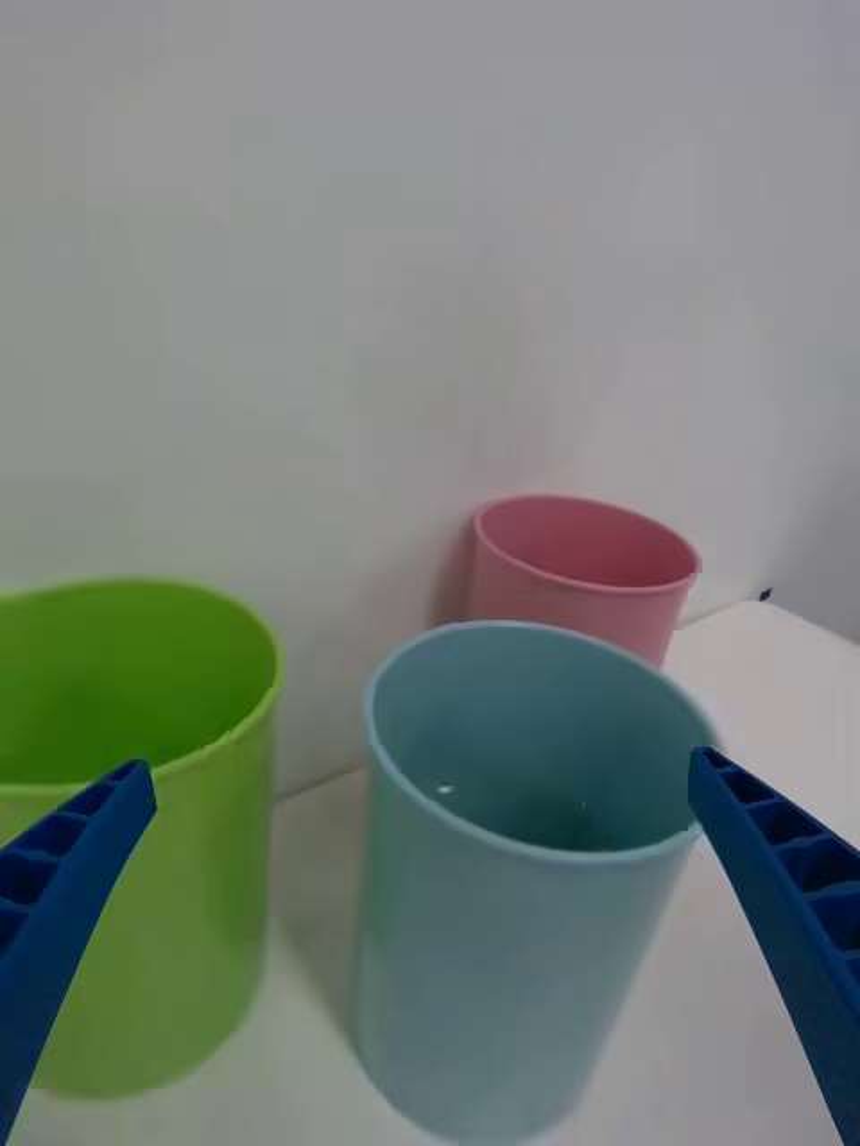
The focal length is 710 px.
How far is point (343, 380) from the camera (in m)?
0.43
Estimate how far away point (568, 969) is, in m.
0.29
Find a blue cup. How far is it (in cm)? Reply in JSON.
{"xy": [520, 860], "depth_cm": 25.4}
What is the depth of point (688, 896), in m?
0.51
